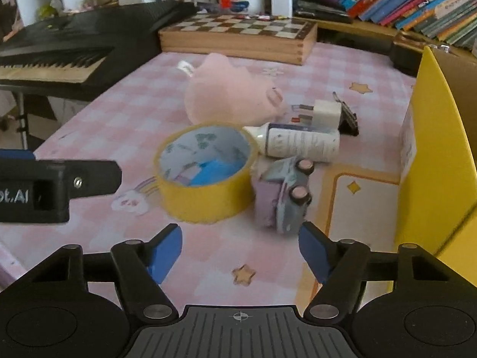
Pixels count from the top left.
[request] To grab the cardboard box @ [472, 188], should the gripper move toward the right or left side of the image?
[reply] Right.
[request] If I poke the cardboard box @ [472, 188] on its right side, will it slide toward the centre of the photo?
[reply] Yes.
